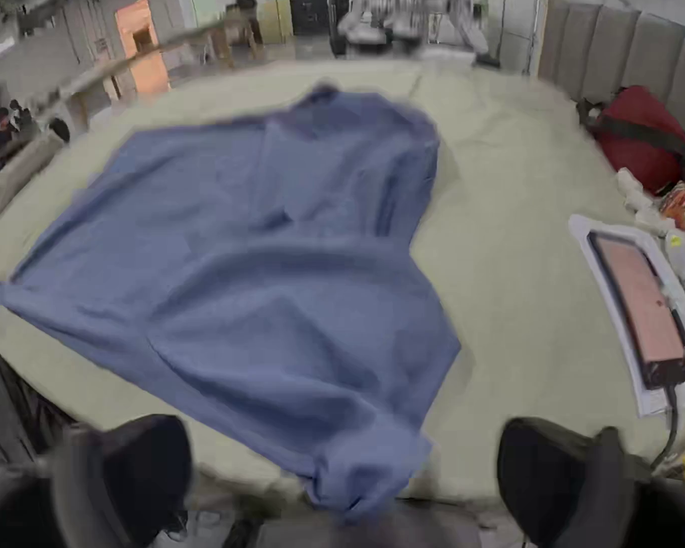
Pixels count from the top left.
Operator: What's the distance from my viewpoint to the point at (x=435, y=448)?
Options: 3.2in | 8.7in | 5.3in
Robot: 5.3in
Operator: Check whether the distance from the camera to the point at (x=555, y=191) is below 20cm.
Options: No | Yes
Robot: No
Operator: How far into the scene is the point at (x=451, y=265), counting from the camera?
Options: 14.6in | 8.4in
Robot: 8.4in
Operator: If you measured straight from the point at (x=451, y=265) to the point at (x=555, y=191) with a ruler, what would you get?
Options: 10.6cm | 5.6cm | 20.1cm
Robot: 20.1cm
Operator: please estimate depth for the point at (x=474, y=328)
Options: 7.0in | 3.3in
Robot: 7.0in
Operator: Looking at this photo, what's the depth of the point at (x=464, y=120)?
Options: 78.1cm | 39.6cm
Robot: 39.6cm
